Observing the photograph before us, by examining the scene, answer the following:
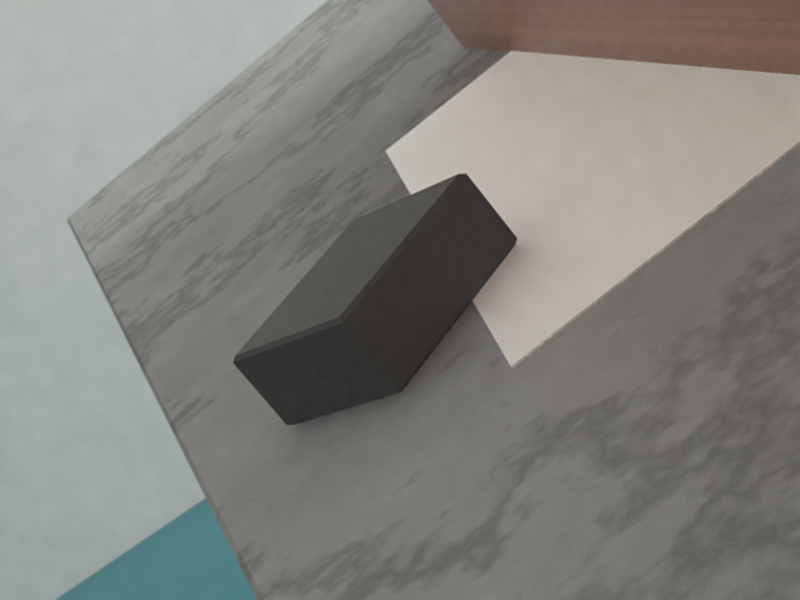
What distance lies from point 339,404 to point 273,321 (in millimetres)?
31

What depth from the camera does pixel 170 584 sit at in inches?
137.21

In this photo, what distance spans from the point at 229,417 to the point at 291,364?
0.244 ft

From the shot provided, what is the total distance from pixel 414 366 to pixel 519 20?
21.6 centimetres

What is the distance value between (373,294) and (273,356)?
3.5cm

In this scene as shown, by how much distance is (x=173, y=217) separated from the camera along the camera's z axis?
865 mm

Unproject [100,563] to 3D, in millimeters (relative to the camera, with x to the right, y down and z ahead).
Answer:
(-637, 560, 3858)

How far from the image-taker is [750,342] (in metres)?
0.34

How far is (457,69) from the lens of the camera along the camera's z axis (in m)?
0.71

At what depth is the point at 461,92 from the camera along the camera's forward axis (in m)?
0.67

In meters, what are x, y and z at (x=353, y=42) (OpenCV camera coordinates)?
(-0.024, -0.132, 0.932)

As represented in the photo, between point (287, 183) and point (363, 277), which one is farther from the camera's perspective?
point (287, 183)

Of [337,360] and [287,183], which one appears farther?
[287,183]

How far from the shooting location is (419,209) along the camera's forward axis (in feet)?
1.53

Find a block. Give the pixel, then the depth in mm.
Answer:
(377, 302), 442 mm

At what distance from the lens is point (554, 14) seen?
581 millimetres

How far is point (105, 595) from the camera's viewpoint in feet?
12.12

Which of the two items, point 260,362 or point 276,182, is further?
point 276,182
